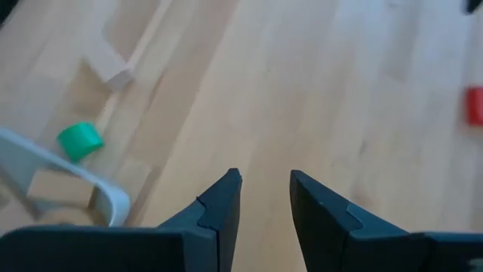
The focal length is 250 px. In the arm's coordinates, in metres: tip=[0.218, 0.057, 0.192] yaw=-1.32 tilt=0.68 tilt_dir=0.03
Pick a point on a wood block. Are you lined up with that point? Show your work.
Wood block: pixel (53, 189)
Spot straight below the gripper: (224, 203)
Gap right in the image: about -0.179 m
Gap up in the image: about 0.011 m
Image right, in the arm's axes = (cos(yaw), sin(yaw)) = (cos(-1.32), sin(-1.32)) = (0.248, -0.969)
Image up, in the arm's axes = (-sin(yaw), cos(yaw)) = (0.969, 0.248)
Move = gap right * image right + gap up * image up = -0.179 * (0.248, -0.969) + 0.011 * (0.969, 0.248) = (-0.034, 0.176) m
New position = tip + move = (0.218, 0.057) + (-0.034, 0.176) = (0.184, 0.233) m
Length of the move = sqrt((-0.034)^2 + 0.176^2) = 0.179 m
Lined up (within 0.02 m)? 0.179 >= 0.02, so no
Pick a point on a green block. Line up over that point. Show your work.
Green block: pixel (79, 140)
Spot straight below the gripper: (224, 203)
Gap right in the image: about -0.162 m
Gap up in the image: about 0.063 m
Image right, in the arm's axes = (cos(yaw), sin(yaw)) = (cos(-1.32), sin(-1.32)) = (0.248, -0.969)
Image up, in the arm's axes = (-sin(yaw), cos(yaw)) = (0.969, 0.248)
Move = gap right * image right + gap up * image up = -0.162 * (0.248, -0.969) + 0.063 * (0.969, 0.248) = (0.021, 0.173) m
New position = tip + move = (0.218, 0.057) + (0.021, 0.173) = (0.239, 0.230) m
Length of the move = sqrt(0.021^2 + 0.173^2) = 0.174 m
Lined up to begin with (within 0.02 m)? 0.174 >= 0.02, so no
